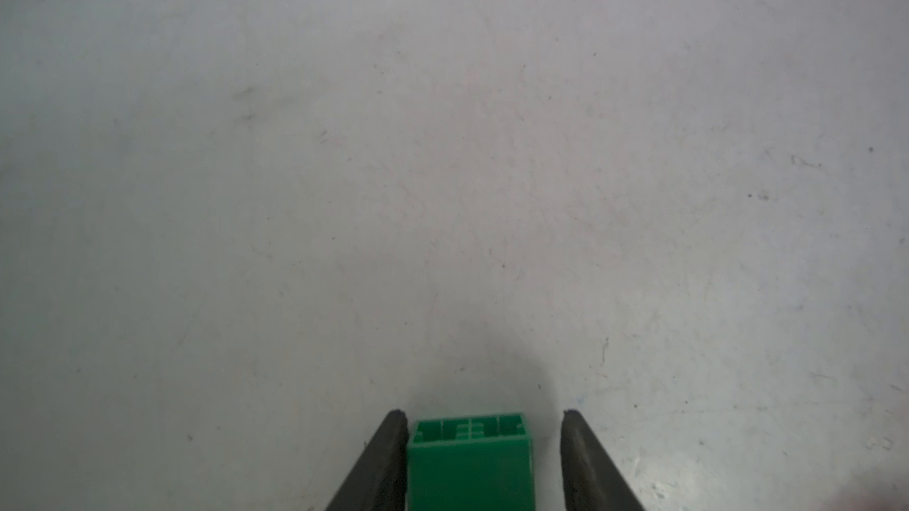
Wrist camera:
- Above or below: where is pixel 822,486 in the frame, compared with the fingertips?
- below
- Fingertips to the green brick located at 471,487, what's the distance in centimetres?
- 1.5 cm
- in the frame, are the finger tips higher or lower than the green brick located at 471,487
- higher
